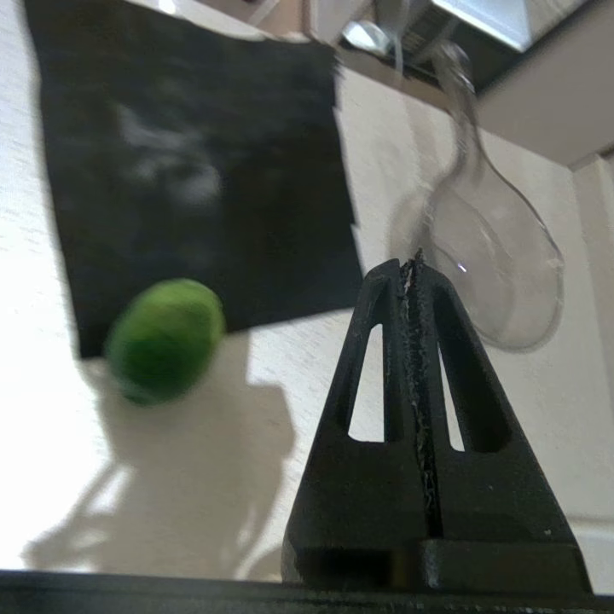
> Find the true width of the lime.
77mm
